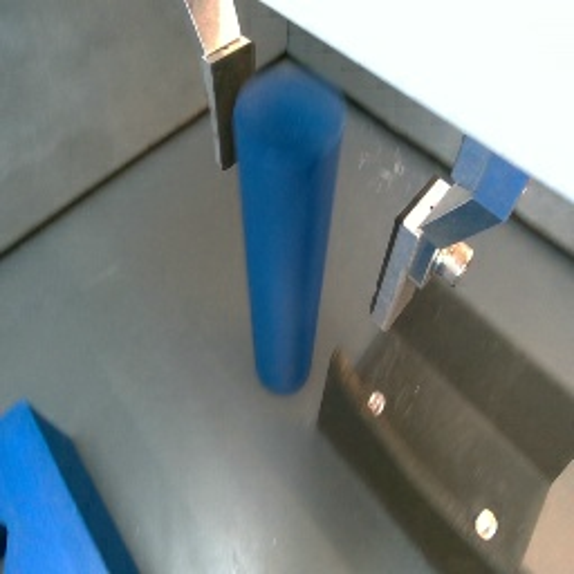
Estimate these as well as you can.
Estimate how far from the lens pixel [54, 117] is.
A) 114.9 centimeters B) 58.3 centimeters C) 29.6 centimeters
C

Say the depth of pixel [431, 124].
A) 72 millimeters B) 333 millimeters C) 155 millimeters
B

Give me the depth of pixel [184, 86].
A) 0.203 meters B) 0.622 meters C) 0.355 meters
C

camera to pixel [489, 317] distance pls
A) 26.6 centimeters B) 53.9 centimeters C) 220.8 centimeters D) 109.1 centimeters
A

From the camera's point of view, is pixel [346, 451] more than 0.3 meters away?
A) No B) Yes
A

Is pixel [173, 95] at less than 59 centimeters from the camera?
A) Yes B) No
A

